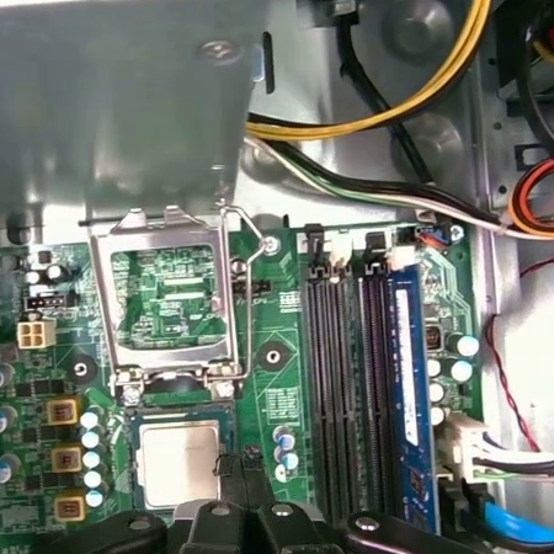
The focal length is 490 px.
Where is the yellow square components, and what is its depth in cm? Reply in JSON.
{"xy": [63, 458], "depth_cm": 18.3}
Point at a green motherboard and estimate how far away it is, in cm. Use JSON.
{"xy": [283, 350], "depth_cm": 19.0}
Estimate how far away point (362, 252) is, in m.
0.180
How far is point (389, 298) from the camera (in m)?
0.183
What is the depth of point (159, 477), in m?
0.185
